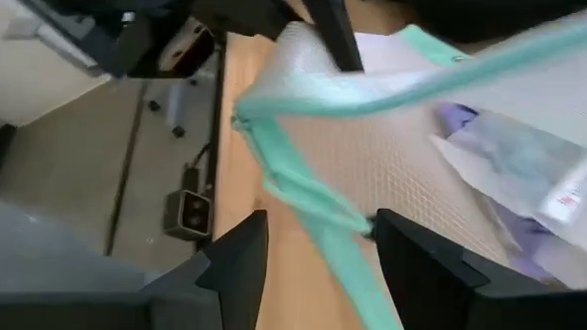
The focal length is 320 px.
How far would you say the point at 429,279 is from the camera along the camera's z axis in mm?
72

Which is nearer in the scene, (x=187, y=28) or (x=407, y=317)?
(x=407, y=317)

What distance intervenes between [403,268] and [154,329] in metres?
0.067

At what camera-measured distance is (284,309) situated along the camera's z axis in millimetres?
287

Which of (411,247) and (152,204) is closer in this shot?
(411,247)

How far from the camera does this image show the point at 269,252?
0.319 meters

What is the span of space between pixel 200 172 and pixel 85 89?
8.741 feet

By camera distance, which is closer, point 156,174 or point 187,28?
point 187,28

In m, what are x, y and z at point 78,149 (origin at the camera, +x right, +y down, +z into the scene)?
(-1.516, -0.109, 2.263)

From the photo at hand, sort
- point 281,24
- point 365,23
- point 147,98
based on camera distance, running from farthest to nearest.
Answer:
point 147,98, point 365,23, point 281,24

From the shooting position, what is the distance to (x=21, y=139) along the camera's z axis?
9.198 feet

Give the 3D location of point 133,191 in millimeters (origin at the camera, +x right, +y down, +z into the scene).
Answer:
(-888, 146, 1782)

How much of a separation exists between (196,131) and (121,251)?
0.722 metres

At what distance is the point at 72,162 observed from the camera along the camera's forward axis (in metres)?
2.227

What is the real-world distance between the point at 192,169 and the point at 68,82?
266.2cm

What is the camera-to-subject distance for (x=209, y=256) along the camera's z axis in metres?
0.071

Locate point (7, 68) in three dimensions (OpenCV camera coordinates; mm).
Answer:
(-2015, -682, 2261)

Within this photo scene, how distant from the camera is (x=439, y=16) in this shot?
29.5 centimetres

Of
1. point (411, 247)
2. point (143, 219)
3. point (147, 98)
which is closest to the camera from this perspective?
point (411, 247)

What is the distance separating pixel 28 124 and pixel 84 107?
82.6 centimetres

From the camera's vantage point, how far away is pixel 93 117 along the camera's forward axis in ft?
7.744

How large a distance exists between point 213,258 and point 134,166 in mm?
2021

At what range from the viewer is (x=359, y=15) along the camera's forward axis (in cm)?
40.4
